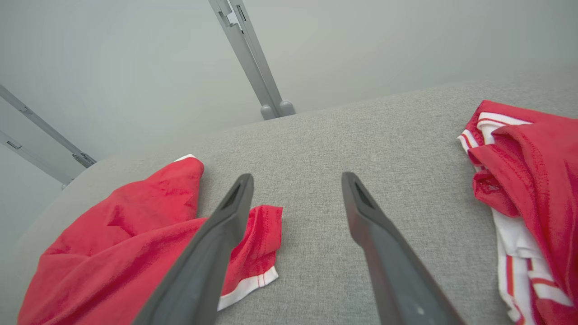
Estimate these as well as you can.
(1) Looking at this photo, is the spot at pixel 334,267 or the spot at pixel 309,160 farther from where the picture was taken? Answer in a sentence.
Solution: Comparing how far the spot at pixel 334,267 and the spot at pixel 309,160 are from the camera, the farther is the spot at pixel 309,160.
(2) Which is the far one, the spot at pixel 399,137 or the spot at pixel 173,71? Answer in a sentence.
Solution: Between the spot at pixel 399,137 and the spot at pixel 173,71, the more distant from the lens is the spot at pixel 173,71.
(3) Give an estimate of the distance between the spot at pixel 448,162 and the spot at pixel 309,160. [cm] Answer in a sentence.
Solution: The distance separating the spot at pixel 448,162 and the spot at pixel 309,160 is roughly 13.9 centimetres.
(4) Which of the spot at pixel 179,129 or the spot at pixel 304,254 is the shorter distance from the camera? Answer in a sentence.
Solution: In the depth comparison of the spot at pixel 179,129 and the spot at pixel 304,254, the closer one is the spot at pixel 304,254.
